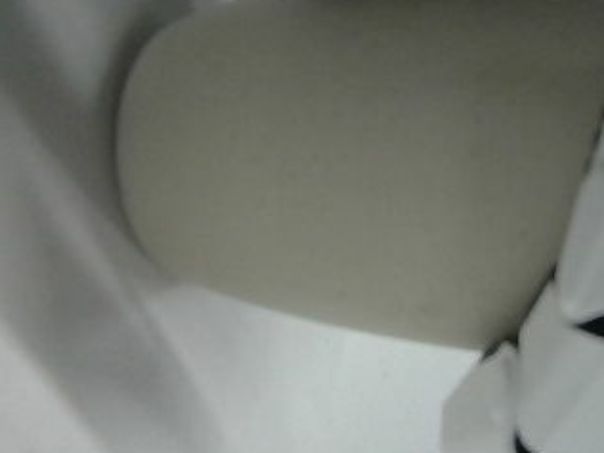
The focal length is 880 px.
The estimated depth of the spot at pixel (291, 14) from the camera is 13.0cm.
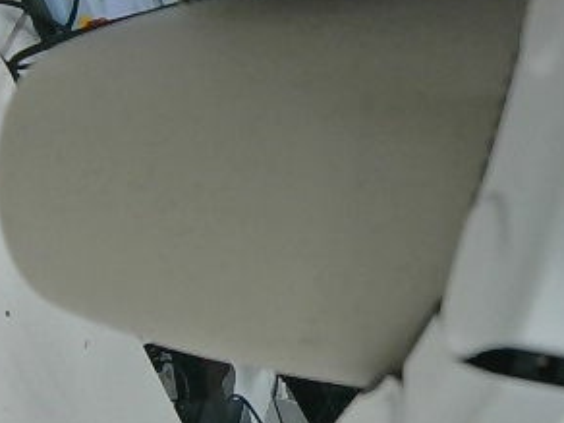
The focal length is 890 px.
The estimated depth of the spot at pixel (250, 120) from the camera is 11.7cm.
